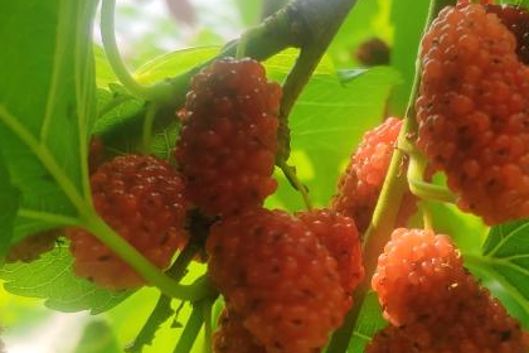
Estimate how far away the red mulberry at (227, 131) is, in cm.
12.2
